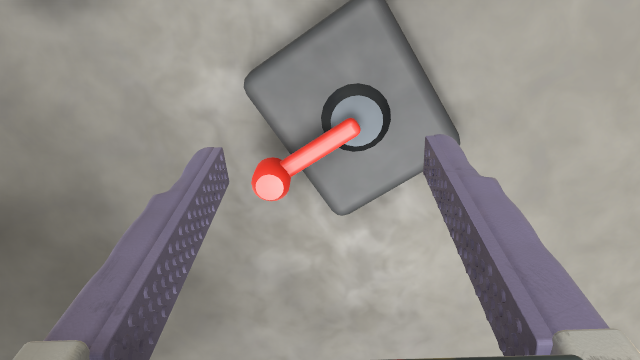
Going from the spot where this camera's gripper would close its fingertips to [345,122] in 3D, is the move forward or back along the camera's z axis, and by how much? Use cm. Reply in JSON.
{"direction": "forward", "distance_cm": 11.8}

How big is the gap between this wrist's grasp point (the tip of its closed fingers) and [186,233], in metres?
0.066

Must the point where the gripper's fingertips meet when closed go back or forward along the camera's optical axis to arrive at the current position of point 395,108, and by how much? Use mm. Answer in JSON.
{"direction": "forward", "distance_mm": 132}

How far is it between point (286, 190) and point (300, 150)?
31 millimetres

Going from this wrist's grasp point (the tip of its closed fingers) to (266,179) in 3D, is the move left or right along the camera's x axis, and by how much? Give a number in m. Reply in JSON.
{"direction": "left", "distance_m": 0.039}

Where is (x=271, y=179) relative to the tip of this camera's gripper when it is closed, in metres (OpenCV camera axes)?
(-0.036, 0.008, 0.119)

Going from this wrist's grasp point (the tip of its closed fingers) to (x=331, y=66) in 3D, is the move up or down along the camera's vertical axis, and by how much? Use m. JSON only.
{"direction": "up", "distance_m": 0.072}

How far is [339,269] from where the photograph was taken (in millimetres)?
390

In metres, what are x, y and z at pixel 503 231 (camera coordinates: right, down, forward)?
(0.046, 0.013, 0.102)

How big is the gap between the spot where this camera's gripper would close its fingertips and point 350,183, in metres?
0.158

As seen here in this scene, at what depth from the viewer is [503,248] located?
0.097 m

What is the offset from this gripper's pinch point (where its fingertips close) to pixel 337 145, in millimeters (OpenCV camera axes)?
(11, -16, 123)

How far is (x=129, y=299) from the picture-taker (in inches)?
3.58

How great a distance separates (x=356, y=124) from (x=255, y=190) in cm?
8.6

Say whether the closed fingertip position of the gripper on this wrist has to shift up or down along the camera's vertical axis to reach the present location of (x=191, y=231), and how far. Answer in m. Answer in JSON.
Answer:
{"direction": "down", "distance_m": 0.024}

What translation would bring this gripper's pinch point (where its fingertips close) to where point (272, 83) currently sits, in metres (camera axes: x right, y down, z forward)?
(-0.036, -0.061, 0.125)

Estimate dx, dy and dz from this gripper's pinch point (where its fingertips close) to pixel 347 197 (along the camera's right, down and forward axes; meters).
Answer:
(0.021, 0.022, 0.161)

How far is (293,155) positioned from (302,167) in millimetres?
11

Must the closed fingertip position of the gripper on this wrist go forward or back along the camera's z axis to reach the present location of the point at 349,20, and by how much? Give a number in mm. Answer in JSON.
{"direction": "forward", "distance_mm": 109}

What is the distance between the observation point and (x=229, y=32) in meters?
0.305
